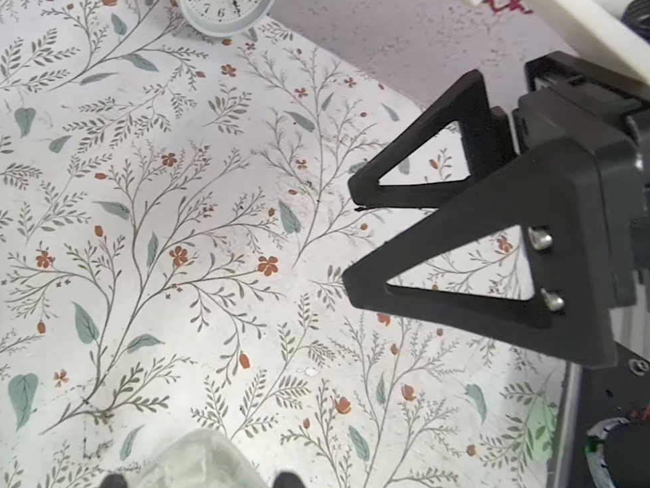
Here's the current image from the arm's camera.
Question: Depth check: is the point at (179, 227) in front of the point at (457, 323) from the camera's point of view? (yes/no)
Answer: no

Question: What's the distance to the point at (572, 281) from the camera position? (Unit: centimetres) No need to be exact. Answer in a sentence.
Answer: The point at (572, 281) appears at a camera distance of 15 centimetres.

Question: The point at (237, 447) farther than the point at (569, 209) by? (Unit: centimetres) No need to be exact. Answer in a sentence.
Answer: The depth gap between the point at (569, 209) and the farther point at (237, 447) is 16 centimetres.

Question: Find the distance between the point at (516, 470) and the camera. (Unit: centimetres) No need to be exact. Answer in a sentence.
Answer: The camera sees the point at (516, 470) at a depth of 38 centimetres.

